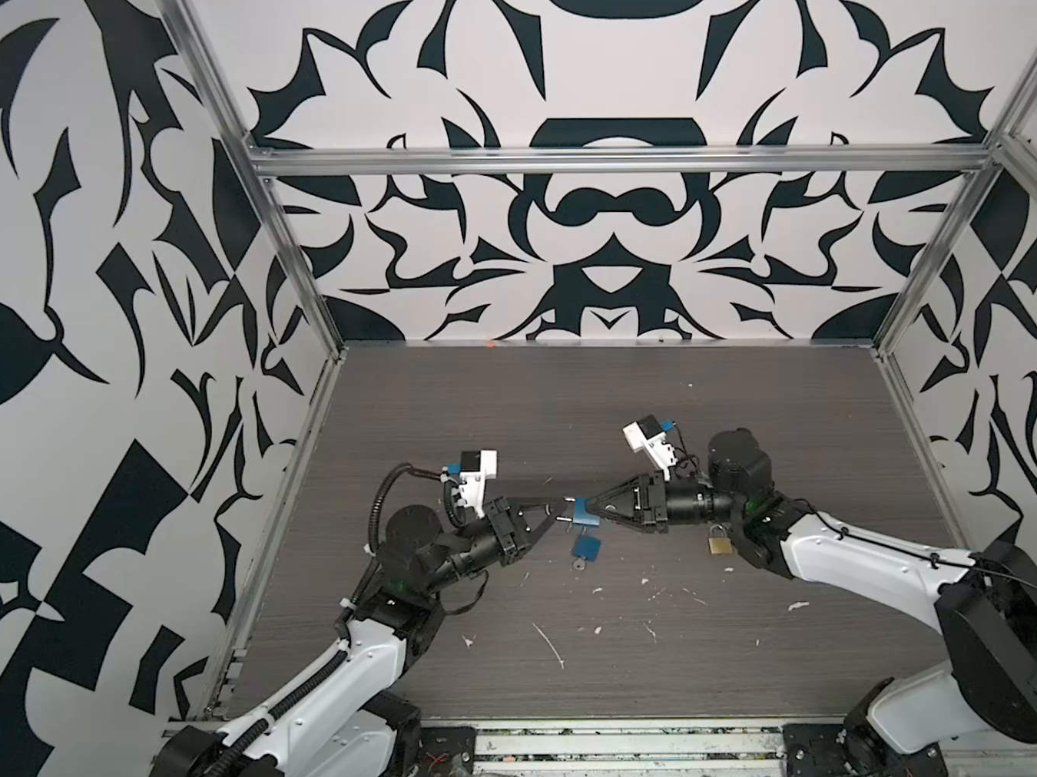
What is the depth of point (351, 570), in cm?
64.4
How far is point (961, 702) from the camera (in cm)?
48.7
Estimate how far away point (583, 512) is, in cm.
73.7
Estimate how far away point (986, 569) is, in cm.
49.2
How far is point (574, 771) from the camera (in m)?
0.750
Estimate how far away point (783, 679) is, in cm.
82.5
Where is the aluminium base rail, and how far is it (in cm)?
(511, 758), 76.6 cm
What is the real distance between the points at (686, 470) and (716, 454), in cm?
9.0
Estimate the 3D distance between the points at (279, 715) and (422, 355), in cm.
85.1
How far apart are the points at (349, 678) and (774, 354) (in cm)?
102.8
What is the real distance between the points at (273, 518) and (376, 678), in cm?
58.9
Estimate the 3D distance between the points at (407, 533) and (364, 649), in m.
0.116
